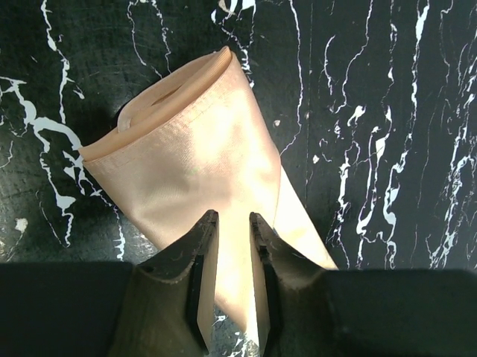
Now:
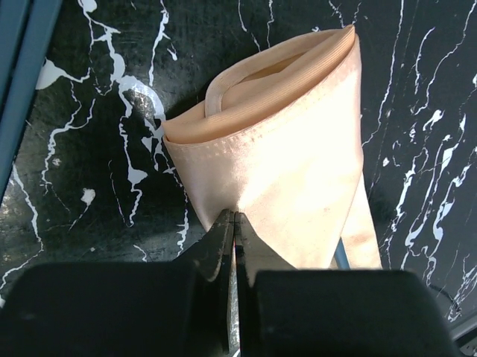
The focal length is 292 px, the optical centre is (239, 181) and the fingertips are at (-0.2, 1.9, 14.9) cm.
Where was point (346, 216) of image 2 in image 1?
[275, 213]
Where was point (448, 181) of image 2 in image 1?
[388, 169]
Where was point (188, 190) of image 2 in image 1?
[118, 204]
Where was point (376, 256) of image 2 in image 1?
[323, 248]
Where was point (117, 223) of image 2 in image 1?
[54, 245]
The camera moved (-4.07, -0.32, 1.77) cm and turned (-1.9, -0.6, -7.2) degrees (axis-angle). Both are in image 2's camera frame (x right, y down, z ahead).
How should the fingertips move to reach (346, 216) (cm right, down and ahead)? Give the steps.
Same point in image 1: (275, 213)
Lens distortion: small
Without the rotation = (275, 213) rotated by (1.9, 0.6, 7.2) degrees = (274, 208)
Disparity in x = 274 − 346 = -72 px
Pixels from centre = 274 − 239 = 35 px
Depth = (focal length × move right − pixels from centre × move ahead) / disparity = (292 × (-4.07) − 35 × 1.77) / (-72) = (-1188.44 − 61.95) / (-72) = -1250.39 / (-72) = 17.4 cm
Right of the camera = (x − centre x) × depth / focal length = (346 − 239) × 17.4 / 292 = 6.4 cm
Down from the camera = (y − centre y) × depth / focal length = (216 − 181) × 17.4 / 292 = 2.1 cm
Offset = (right, down, depth) − fingertips = (6.4, 2.1, 17.4) − (-0.2, 1.9, 14.9) = (6.6, 0.2, 2.5) cm
Between the fingers? no
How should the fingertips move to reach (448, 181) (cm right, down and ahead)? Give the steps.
Same point in image 1: (388, 169)
Lens distortion: small
Without the rotation = (388, 169) rotated by (1.9, 0.6, 7.2) degrees = (393, 178)
Disparity in x = 393 − 448 = -55 px
Pixels from centre = 393 − 239 = 154 px
Depth = (focal length × move right − pixels from centre × move ahead) / disparity = (292 × (-4.07) − 154 × 1.77) / (-55) = (-1188.44 − 272.58) / (-55) = -1461.02 / (-55) = 26.6 cm
Right of the camera ≈ 19.3 cm
Down from the camera ≈ 0.1 cm
Offset = (right, down, depth) − fingertips = (19.3, 0.1, 26.6) − (-0.2, 1.9, 14.9) = (19.5, -1.8, 11.7) cm
Between the fingers? no
